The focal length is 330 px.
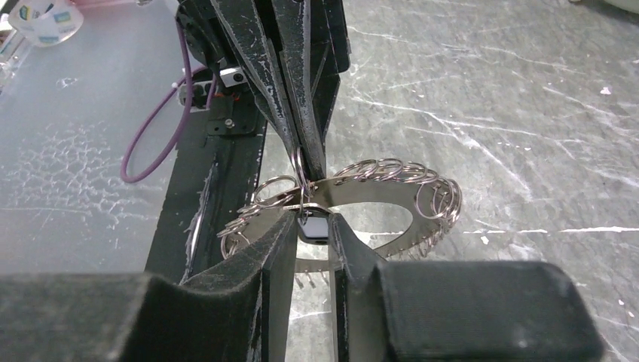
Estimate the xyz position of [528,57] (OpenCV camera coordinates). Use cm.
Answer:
(27.9, -16.7, 44.5)

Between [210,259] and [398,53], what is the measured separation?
0.382 m

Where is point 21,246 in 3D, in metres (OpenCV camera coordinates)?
(-0.387, 0.085, 0.412)

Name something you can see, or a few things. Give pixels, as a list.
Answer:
- hoop (369, 192)

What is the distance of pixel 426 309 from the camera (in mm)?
31

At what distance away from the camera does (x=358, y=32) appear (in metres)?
0.519

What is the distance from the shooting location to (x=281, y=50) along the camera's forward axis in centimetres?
14.2

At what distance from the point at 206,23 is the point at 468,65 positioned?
1.128 ft

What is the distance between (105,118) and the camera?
0.502 meters

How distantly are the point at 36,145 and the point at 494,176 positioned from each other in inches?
25.59

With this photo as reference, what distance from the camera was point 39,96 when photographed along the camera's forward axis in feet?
1.820

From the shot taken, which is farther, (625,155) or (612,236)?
(625,155)

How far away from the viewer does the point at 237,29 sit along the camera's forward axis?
139 millimetres

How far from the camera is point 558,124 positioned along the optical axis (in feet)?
1.276

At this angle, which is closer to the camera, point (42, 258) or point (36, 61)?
point (42, 258)

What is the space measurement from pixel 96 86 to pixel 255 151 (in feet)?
1.105

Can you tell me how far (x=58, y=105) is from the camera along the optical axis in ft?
1.756

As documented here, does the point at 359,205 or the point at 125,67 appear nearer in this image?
the point at 359,205
